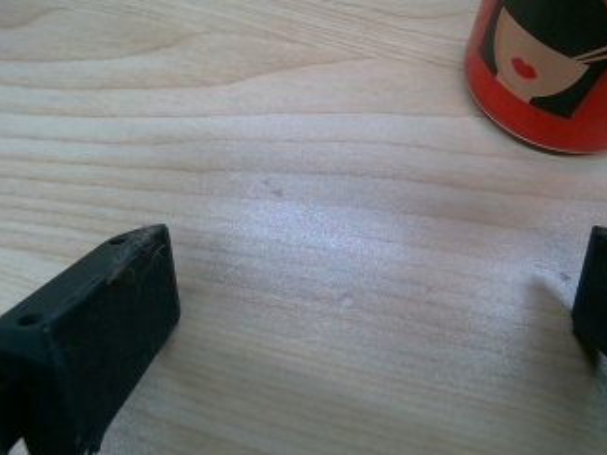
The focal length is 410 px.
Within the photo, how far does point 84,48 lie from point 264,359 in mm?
117

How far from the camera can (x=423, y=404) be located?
0.086 metres

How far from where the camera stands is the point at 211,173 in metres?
0.115

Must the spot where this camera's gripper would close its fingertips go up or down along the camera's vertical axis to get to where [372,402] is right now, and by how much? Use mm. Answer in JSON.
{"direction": "down", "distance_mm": 31}

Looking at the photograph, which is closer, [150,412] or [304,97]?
[150,412]

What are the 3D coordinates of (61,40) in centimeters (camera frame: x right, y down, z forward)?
(-7.9, -6.2, 14.2)

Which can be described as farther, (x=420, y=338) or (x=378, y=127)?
(x=378, y=127)

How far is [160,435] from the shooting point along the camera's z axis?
0.292 feet

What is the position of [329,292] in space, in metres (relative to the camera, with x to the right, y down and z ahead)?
(0.006, 0.016, 0.099)

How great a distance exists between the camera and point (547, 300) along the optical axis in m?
0.093

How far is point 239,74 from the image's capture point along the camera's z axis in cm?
13.0

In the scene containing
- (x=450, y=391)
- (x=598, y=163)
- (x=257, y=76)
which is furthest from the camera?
(x=257, y=76)

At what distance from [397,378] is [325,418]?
1.8cm

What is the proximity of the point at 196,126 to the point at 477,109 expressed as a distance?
0.271ft

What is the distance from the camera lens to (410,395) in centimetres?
8.8

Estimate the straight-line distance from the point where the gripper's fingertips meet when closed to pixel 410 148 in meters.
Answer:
0.031

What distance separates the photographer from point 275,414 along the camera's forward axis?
3.48 inches

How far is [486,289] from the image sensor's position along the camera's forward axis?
9.6cm

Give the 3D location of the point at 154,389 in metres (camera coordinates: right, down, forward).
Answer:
(-0.032, 0.035, 0.093)

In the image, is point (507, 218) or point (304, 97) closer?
point (507, 218)

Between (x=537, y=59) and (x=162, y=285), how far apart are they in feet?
0.309

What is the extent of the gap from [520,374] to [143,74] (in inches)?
5.30

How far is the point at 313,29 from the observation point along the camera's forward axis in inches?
5.36

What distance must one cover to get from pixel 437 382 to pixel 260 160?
72 mm

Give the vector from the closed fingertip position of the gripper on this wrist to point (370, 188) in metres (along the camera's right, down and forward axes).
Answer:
(0.000, -0.017, -0.002)

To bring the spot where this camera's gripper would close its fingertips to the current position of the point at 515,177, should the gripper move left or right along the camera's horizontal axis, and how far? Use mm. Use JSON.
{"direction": "right", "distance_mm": 39}

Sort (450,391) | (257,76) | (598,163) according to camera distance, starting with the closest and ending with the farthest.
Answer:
(450,391), (598,163), (257,76)
